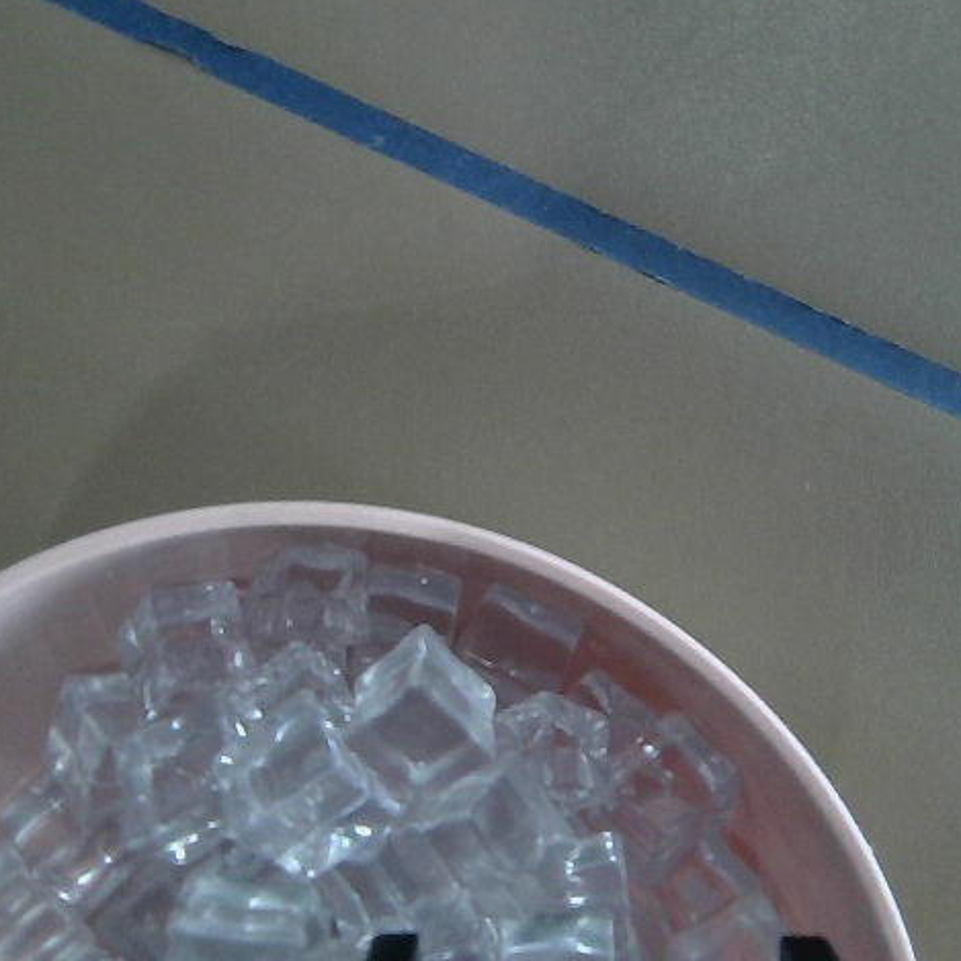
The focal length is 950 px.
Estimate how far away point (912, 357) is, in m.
0.24
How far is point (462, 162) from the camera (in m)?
0.24
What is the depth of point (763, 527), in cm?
24.2
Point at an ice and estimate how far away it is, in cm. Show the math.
Pixel: (179, 642)
Edge pixels: (124, 667), (240, 615)
Size in the image = √((240 − 124)² + (667 − 615)²) = 127 px
Physical size ≈ 2.6 cm
Distance from the camera = focal length × physical size / size in the image = 950 × 2.6 / 127 = 19.4 cm
